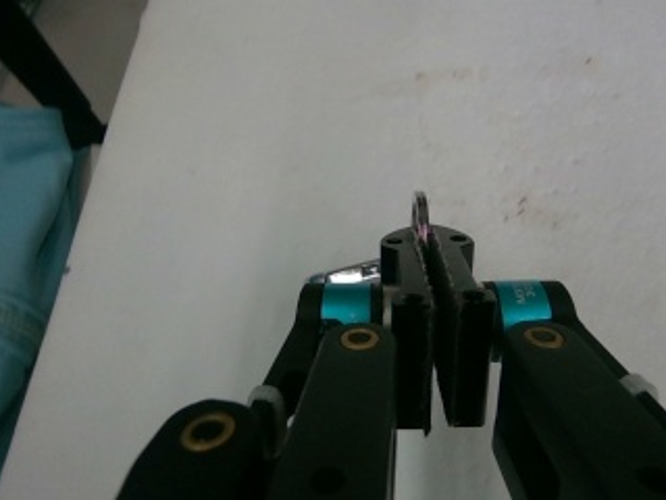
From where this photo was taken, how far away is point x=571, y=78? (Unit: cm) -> 17.7cm
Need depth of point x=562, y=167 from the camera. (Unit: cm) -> 16.1cm
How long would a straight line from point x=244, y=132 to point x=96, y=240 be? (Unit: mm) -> 73mm
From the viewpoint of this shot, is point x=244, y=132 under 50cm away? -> yes
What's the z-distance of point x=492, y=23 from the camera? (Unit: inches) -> 7.8in
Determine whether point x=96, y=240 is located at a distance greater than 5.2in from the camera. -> yes
